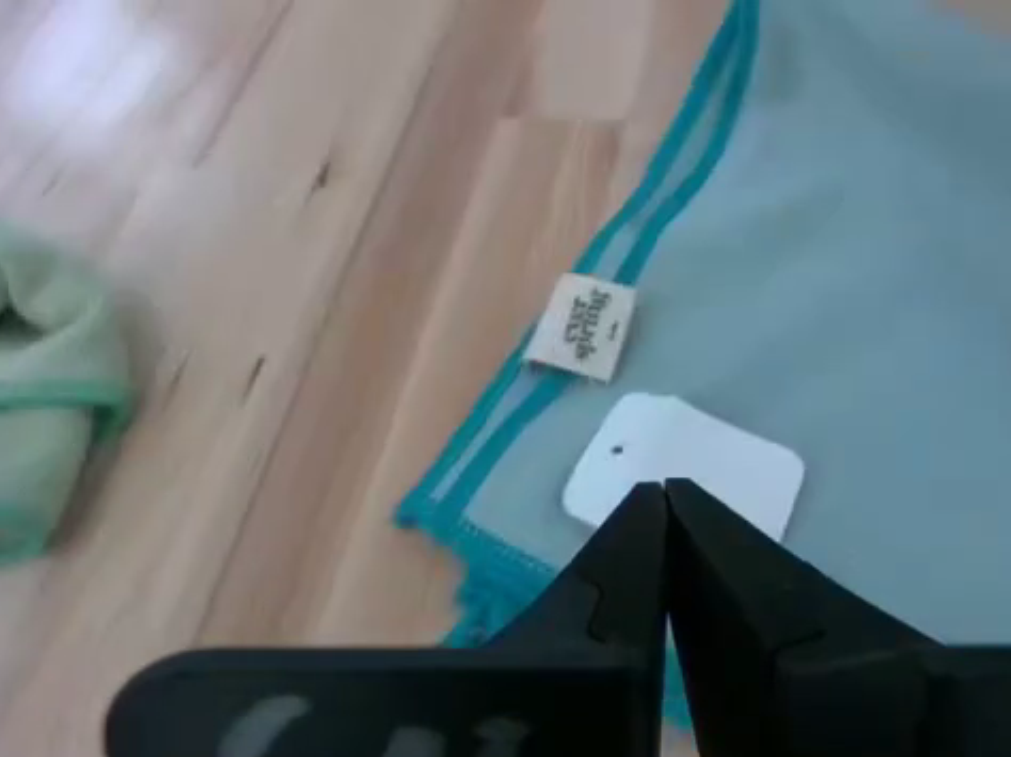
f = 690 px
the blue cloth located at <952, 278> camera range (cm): 17.9
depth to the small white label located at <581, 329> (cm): 18.7
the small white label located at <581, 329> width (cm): 2.3
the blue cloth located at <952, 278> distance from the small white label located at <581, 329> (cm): 9.8
